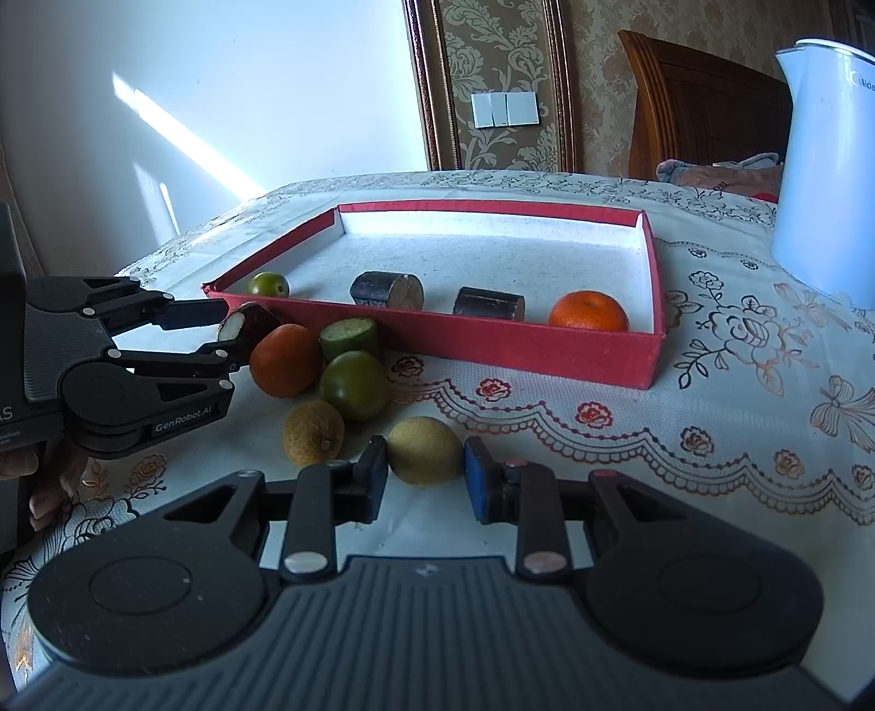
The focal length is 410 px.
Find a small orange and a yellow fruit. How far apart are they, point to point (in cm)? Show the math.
Small orange: at (588, 312), depth ~ 19.5 cm
Yellow fruit: at (424, 450), depth ~ 13.5 cm
Offset across the image ~ 9.8 cm
Depth offset = 19.5 - 13.5 = 6.0 cm
Straight-line distance = sqrt(offset across the image**2 + depth offset**2) = sqrt(9.8**2 + 6.0**2) = 11.5 cm
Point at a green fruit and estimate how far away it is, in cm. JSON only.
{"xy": [268, 285], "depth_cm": 29.6}
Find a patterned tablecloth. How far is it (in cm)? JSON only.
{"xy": [739, 383], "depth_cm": 17.4}
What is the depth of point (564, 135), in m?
0.946
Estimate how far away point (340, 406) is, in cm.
18.8
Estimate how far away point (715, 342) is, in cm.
20.5
